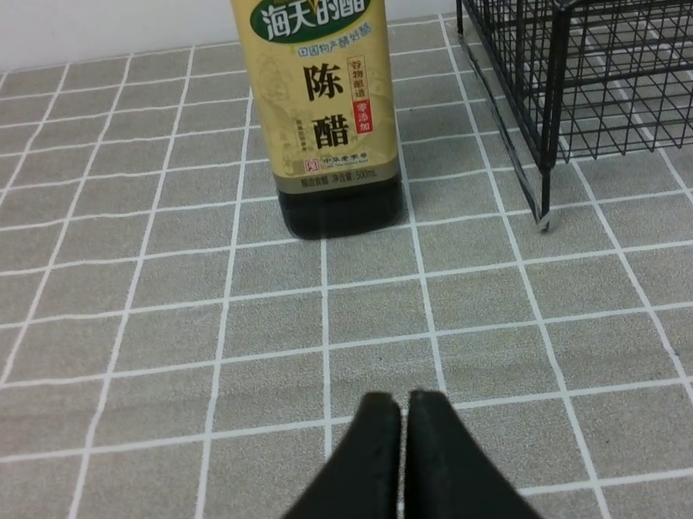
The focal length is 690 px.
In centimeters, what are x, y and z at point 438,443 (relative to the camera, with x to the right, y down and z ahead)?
(1.2, 2.5, 9.4)

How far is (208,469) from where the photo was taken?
0.272 metres

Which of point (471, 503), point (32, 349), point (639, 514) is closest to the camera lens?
point (471, 503)

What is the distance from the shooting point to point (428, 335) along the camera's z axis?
308 mm

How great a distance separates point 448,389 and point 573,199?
0.143 meters

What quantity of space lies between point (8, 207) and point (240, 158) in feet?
0.448

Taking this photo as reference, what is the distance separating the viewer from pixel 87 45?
55.6 centimetres

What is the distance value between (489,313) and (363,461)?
0.232 meters

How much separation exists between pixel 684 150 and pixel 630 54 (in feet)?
0.372

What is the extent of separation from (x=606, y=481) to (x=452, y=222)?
160 mm

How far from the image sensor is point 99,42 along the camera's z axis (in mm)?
555

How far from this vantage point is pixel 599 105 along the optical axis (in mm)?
427

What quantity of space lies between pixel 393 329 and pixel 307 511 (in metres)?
0.237

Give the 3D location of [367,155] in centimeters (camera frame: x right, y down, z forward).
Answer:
(1.0, -5.1, 34.2)

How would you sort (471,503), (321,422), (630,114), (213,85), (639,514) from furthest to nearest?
(213,85)
(630,114)
(321,422)
(639,514)
(471,503)

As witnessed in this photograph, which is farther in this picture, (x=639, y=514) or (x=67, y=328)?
(x=67, y=328)

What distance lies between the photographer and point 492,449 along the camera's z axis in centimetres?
26.2

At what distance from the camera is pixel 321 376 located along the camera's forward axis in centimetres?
29.8

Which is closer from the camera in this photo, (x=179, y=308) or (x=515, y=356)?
(x=515, y=356)

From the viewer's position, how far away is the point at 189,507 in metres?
0.260

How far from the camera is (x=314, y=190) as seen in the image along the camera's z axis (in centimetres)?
35.0

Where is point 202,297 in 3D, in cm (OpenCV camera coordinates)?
(-7.0, 1.9, 34.4)
